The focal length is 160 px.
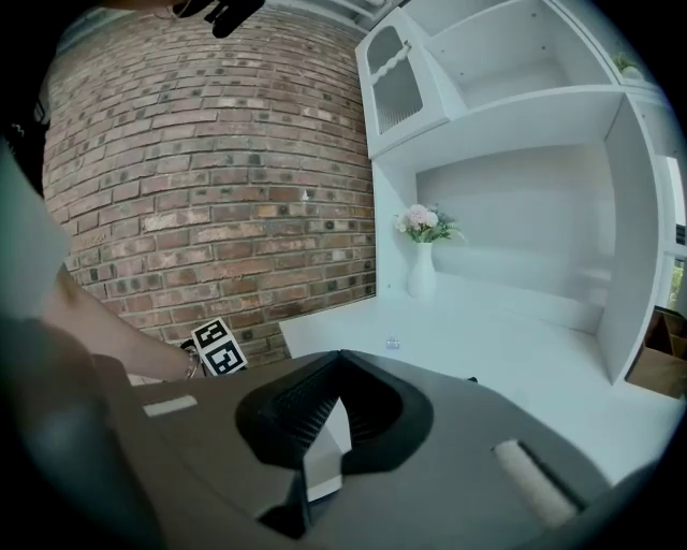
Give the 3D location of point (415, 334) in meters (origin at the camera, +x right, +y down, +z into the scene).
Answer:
(0.173, 0.148, 0.349)

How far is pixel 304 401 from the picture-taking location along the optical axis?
69 mm

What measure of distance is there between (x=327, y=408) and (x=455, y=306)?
0.53m

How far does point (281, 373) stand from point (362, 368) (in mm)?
43

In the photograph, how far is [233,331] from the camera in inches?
18.76

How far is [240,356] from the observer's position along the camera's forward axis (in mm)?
240

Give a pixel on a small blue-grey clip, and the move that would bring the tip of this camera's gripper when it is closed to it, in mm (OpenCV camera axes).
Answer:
(392, 345), offset (112, 102, 210)

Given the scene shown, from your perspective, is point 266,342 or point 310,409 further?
point 266,342

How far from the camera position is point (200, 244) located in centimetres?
39.1

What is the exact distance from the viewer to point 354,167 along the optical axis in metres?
0.62

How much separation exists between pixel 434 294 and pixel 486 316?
0.19 m

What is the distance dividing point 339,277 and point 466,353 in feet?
1.66

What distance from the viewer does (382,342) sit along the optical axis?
1.100 ft

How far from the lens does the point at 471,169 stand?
0.46 meters

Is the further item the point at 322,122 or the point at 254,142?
the point at 322,122

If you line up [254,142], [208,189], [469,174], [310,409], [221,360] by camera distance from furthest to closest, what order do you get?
[469,174], [254,142], [208,189], [221,360], [310,409]

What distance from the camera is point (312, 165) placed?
0.53 m

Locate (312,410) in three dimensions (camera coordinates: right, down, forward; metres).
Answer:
(-0.017, 0.079, 0.075)
